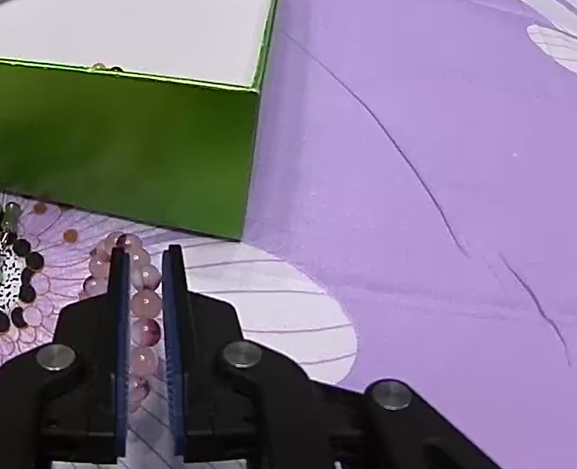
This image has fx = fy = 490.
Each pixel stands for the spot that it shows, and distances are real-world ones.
The point at [507, 31] and the point at [301, 204] are 230 millimetres apart.
The point at [234, 228] and the point at [217, 452] are 114 millimetres apart.
The point at [251, 258] and the point at [371, 76] are 132 millimetres apart.
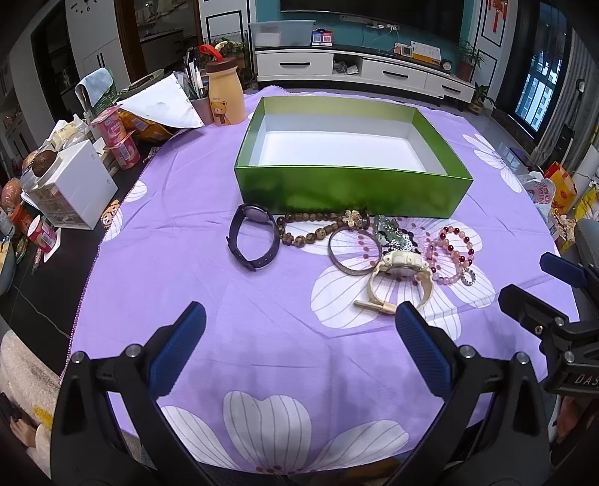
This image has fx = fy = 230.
The point at [373, 131] and the point at [281, 154] are 180 millimetres apart.
The point at [389, 292] and the point at [362, 169] are 127 millimetres apart.
The point at [204, 238] and the point at [117, 353] are 176 millimetres apart.
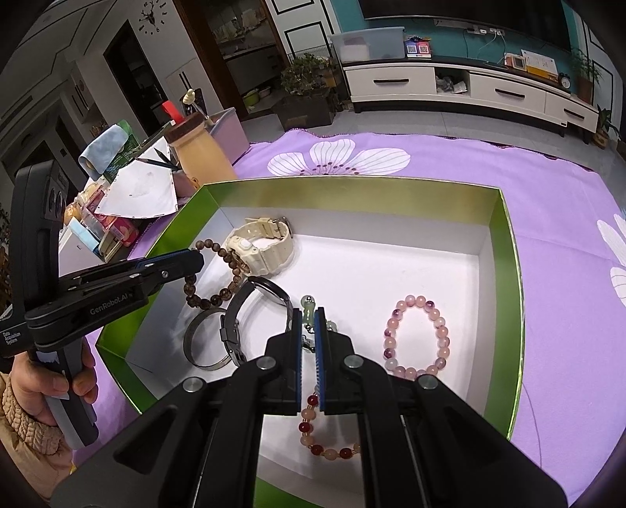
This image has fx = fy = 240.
The point at [404, 114] and the point at [432, 95] are 252 millimetres apart.
The point at [452, 173] and the point at [385, 334] are 216 millimetres apart.
The point at [246, 209] and the point at [358, 156] are 179 millimetres apart.
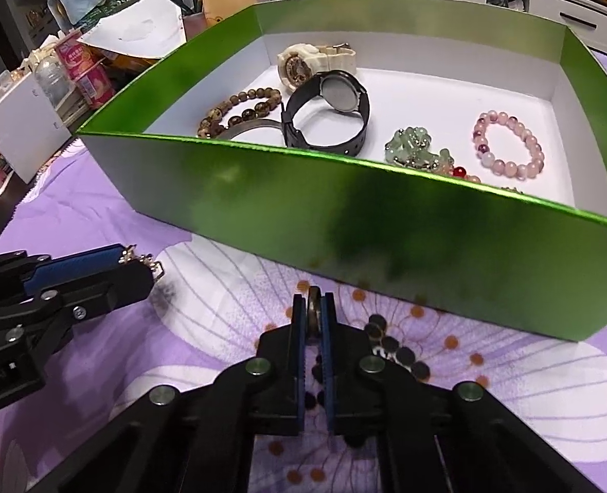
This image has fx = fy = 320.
The point at [518, 22] and the point at [482, 41] are 36 millimetres apart.
The point at [333, 83] and the point at [178, 267] are 154 millimetres apart.
The point at [103, 294] and the point at [476, 277] are 136 millimetres apart.
